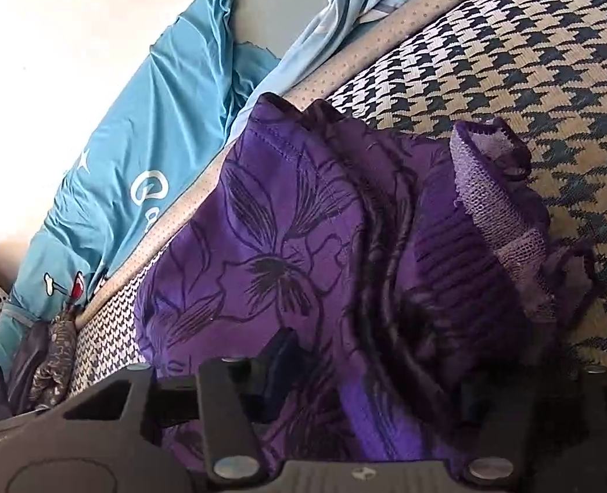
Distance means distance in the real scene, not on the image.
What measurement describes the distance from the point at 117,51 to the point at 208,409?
596 mm

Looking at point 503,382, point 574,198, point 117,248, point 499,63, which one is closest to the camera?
point 503,382

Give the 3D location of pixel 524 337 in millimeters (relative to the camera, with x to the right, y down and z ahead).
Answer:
(50, 22, 88)

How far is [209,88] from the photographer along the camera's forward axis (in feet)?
1.477

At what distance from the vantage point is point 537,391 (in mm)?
73

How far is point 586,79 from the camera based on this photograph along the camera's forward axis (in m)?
0.160

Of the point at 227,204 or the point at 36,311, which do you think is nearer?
the point at 227,204

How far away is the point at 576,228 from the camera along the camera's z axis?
135mm

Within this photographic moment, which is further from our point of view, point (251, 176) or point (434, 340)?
point (251, 176)

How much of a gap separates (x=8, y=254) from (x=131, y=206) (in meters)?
0.577

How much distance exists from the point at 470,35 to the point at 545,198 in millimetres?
161

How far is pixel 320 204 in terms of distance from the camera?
20.3 centimetres

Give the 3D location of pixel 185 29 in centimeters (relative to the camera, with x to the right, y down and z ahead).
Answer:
(-13.8, -23.7, 42.3)

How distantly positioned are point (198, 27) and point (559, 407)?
1.534ft

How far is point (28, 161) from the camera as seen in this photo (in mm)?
677

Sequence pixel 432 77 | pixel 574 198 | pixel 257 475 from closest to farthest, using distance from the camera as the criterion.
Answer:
pixel 257 475, pixel 574 198, pixel 432 77

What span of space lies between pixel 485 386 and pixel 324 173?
14.6cm

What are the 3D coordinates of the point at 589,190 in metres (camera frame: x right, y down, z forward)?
(0.109, -0.021, 0.137)

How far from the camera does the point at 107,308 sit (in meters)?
0.641

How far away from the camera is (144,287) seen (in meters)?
0.277

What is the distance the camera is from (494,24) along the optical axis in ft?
0.786

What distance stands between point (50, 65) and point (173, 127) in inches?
10.98

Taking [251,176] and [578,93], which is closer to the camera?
[578,93]
